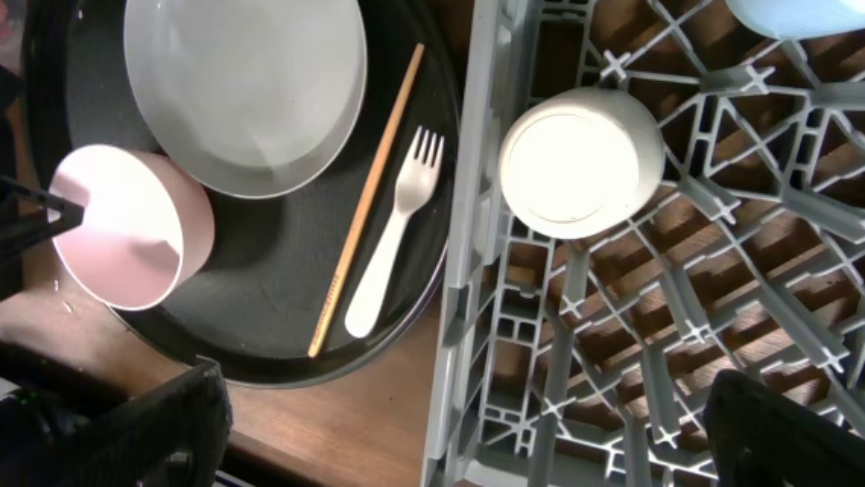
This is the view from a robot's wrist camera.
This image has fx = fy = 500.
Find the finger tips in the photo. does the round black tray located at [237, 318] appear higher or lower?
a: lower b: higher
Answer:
b: higher
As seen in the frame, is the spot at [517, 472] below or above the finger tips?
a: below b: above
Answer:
a: below
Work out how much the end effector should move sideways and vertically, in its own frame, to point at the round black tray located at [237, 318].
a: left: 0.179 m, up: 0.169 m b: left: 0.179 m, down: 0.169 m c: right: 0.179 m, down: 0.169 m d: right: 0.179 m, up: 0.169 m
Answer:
b: left: 0.179 m, down: 0.169 m
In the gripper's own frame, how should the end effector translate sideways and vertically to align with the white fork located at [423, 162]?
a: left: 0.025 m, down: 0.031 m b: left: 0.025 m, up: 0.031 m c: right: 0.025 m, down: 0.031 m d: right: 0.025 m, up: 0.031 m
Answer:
a: left: 0.025 m, down: 0.031 m
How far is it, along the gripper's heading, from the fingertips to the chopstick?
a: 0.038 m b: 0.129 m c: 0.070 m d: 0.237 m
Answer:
d: 0.237 m
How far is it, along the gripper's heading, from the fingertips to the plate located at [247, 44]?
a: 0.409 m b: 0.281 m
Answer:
b: 0.281 m
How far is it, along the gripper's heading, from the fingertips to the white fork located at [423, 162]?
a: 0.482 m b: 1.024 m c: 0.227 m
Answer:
c: 0.227 m
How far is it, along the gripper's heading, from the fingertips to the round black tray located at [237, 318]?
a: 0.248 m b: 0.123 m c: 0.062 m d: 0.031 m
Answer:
a: 0.248 m
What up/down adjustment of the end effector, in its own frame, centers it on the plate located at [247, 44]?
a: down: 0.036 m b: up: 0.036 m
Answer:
b: up: 0.036 m
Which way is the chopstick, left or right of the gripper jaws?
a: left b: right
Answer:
a: left
